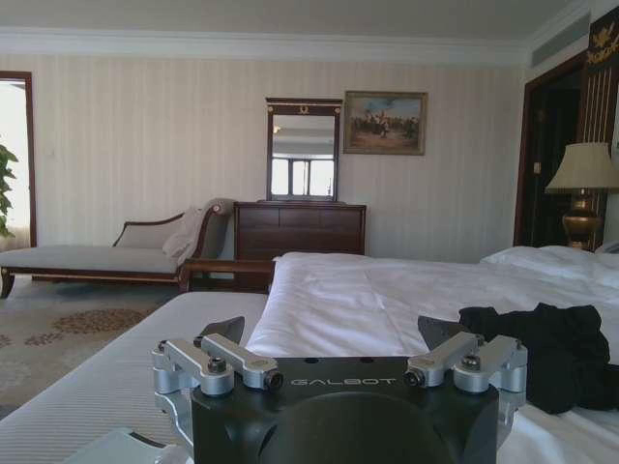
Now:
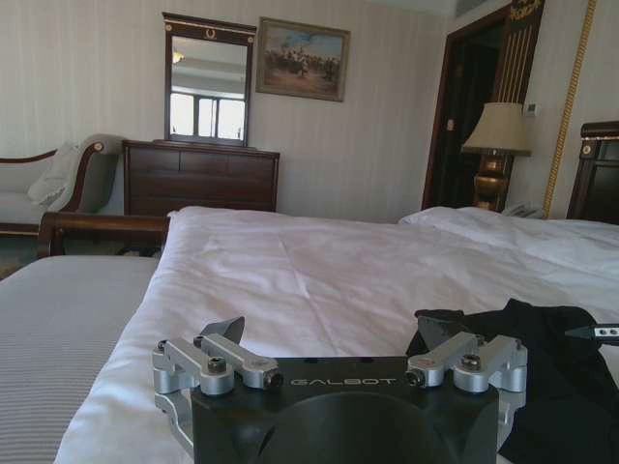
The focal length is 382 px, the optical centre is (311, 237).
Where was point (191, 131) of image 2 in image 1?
[287, 191]
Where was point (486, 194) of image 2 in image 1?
[579, 234]
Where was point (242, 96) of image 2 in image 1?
[331, 156]
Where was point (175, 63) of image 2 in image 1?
[274, 134]
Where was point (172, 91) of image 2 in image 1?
[272, 158]
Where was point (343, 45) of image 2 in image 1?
[422, 106]
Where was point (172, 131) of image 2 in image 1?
[273, 192]
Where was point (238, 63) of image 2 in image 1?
[327, 128]
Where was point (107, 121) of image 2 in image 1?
[221, 187]
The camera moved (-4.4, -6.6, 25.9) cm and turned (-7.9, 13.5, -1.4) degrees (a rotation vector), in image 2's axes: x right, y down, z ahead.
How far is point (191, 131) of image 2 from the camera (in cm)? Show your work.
In image 1: (287, 191)
Lens distortion: small
Corrected for the turn = (287, 191) rotated by (7.9, -13.5, 1.4) degrees = (193, 131)
Parallax in x = 193 - 191 = 2 px, too small to triangulate
Depth by eye ≈ 319.4 cm
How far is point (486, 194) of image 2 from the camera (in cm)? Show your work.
In image 1: (579, 234)
Lens distortion: small
Corrected for the turn = (579, 234) rotated by (7.9, -13.5, 1.4) degrees = (464, 189)
Parallax in x = 464 - 486 = -22 px
Pixels from centre = 464 - 311 = 153 px
Depth = (focal length · move right - pixels from centre · move ahead) / parallax = (382 · (-4.4) - 153 · 25.9) / (-22) = (-1680.8 - 3962.7) / (-22) = -5643.5 / (-22) = 256.5 cm
